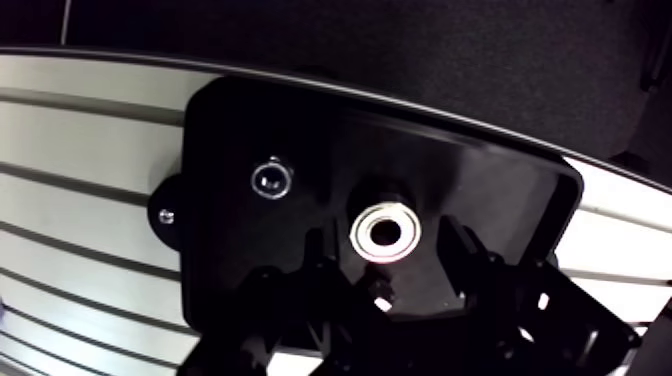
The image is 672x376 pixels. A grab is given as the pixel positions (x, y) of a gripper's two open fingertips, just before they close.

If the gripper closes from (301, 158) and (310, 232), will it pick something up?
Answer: No

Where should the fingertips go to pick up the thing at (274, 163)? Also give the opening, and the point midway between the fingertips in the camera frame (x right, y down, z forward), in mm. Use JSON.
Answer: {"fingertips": [[228, 162], [315, 183]], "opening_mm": 41, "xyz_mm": [-23, -9, 175]}

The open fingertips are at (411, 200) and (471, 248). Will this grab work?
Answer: No

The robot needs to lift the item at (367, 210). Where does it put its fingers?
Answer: [[330, 239], [437, 211]]

